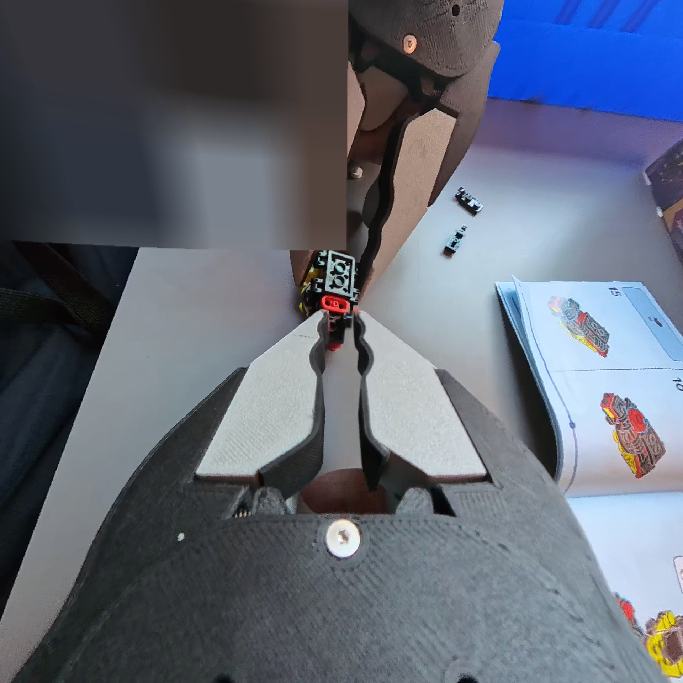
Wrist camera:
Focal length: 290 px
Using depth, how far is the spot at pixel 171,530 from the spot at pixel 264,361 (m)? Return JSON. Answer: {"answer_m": 0.05}
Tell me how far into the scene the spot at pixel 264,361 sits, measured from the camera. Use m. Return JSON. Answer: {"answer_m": 0.10}
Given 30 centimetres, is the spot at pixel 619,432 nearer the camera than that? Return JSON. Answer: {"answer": true}
